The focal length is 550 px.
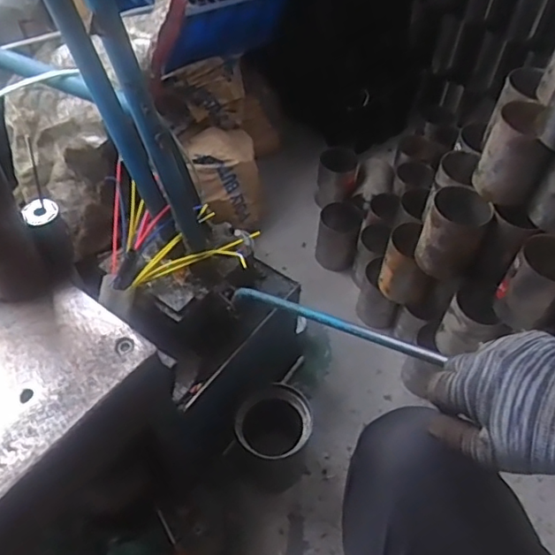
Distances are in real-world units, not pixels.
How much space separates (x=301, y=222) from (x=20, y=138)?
0.68 metres

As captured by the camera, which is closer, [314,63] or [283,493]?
[283,493]

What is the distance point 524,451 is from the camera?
1.212ft

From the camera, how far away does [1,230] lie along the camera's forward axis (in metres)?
0.56

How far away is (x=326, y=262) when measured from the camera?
123.1 cm

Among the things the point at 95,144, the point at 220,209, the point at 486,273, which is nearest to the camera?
the point at 95,144

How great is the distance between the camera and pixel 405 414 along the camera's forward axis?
0.55 m

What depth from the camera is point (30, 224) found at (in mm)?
612

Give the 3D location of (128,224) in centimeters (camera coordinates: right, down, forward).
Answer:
(-19.9, -7.2, 74.5)

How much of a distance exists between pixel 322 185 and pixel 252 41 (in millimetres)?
372

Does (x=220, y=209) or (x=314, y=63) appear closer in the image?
(x=220, y=209)

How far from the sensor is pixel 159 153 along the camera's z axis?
0.61 m

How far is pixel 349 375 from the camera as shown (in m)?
1.08

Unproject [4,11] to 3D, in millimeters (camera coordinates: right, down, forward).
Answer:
(-448, -440, 918)

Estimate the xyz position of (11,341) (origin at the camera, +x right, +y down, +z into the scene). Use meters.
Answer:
(-0.284, 0.068, 0.602)

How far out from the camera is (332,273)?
1227 millimetres

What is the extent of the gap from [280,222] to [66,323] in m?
0.77

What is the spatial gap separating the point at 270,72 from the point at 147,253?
0.78 metres

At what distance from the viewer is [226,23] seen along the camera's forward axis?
3.767 feet

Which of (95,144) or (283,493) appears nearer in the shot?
(95,144)

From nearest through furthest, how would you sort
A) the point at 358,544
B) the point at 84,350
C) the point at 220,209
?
1. the point at 358,544
2. the point at 84,350
3. the point at 220,209

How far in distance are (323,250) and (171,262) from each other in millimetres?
526

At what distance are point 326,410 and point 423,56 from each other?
0.99 m
